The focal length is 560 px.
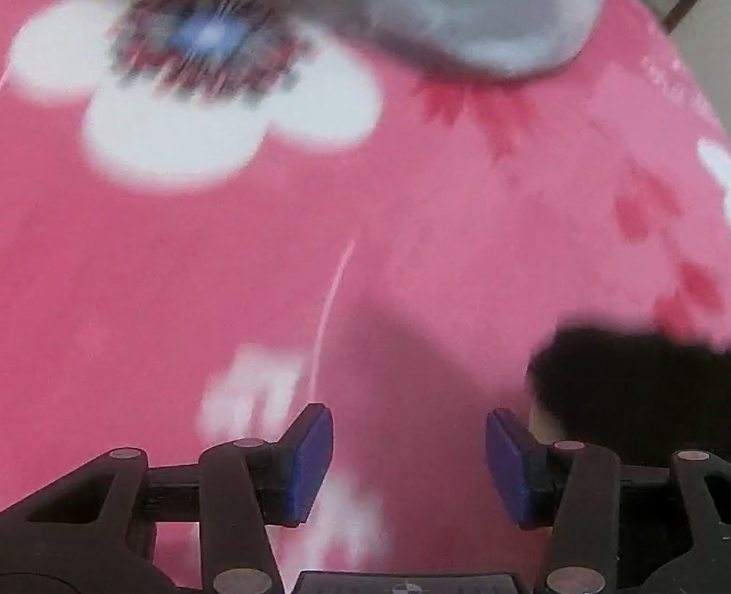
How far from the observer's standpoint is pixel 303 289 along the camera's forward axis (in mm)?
257

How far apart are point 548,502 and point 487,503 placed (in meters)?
0.146

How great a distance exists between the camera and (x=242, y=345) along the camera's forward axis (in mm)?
231

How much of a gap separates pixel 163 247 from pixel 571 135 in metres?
0.326

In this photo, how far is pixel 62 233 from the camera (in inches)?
8.90

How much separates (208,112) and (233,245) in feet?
0.297

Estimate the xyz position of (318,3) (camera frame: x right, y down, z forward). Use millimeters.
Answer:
(-36, -201, 350)

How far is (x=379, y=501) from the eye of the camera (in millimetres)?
215

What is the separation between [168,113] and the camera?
0.283 metres

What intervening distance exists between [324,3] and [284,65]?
0.204 ft

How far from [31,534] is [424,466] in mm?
183

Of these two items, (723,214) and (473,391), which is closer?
(473,391)

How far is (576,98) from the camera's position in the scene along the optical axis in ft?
1.475

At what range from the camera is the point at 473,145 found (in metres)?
0.358

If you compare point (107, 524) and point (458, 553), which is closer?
point (107, 524)

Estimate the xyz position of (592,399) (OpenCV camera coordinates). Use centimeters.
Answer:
(9.1, 4.2, 21.3)

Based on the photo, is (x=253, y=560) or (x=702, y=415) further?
(x=702, y=415)

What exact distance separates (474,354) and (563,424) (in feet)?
0.242

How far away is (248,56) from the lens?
1.065 ft

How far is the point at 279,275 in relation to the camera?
0.256 metres

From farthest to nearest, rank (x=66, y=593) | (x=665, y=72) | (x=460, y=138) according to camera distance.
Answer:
(x=665, y=72), (x=460, y=138), (x=66, y=593)

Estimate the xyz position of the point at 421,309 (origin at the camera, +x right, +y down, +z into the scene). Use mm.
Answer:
(28, 6, 276)

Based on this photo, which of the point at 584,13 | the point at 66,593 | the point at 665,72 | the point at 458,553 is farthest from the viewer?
the point at 665,72
